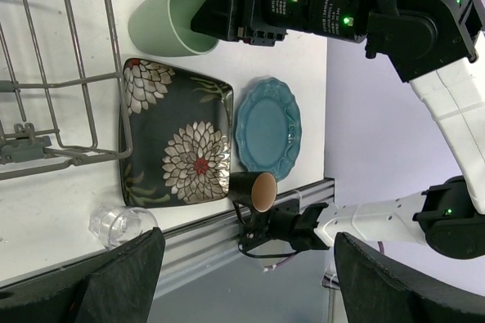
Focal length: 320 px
Operator: Swiping the pale green cup @ x=160, y=32 away from the gripper: left or right, from the camera's view?
Robot: left
Operator: Seen through the front of a slide of this image, which side holds the pale green cup @ x=160, y=32, right or left?
Robot: left
